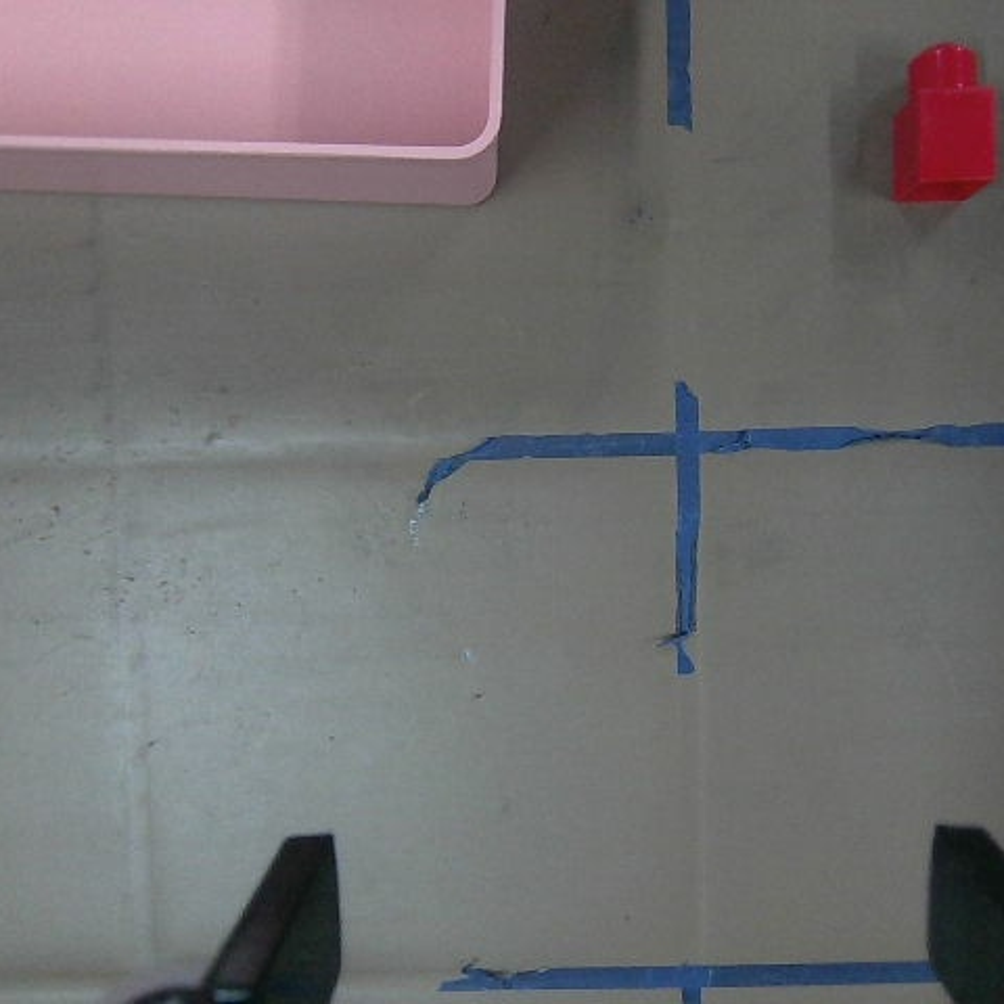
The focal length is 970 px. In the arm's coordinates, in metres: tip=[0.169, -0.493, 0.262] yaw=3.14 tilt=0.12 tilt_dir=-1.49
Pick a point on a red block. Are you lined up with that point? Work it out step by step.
Red block: at (950, 116)
Going straight down, the gripper lands at: (592, 636)
Gap right in the picture ≈ 0.144 m
Gap up in the picture ≈ 0.207 m
Picture right, in the arm's axes = (cos(yaw), sin(yaw)) = (cos(3.14), sin(3.14)) = (-1.000, 0.002)
Picture up, in the arm's axes = (-sin(yaw), cos(yaw)) = (-0.002, -1.000)
Move = gap right × picture right + gap up × picture up = 0.144 × (-1.000, 0.002) + 0.207 × (-0.002, -1.000) = (-0.144, -0.207) m
Goal = tip + move = (0.169, -0.493) + (-0.144, -0.207) = (0.025, -0.700) m
Length of the move = √((-0.144)² + (-0.207)²) = 0.252 m
Lined up (within 0.02 m)? 0.252 ≥ 0.02, so no
